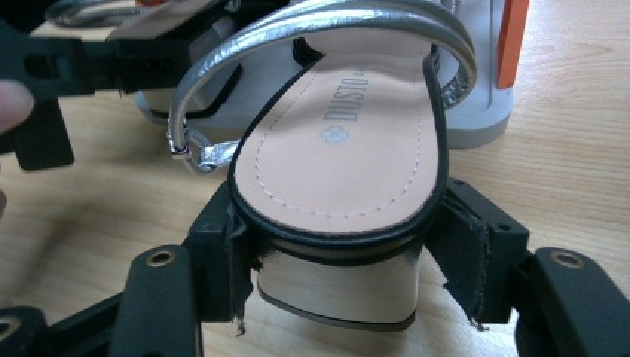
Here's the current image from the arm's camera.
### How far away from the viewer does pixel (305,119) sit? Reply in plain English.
I'd estimate 9.5 cm.

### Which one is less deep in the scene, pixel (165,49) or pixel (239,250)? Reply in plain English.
I'd say pixel (239,250).

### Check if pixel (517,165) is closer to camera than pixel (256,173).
No

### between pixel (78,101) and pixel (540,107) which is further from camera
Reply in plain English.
Pixel (78,101).

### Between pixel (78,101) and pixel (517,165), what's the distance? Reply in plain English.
approx 32.1 cm

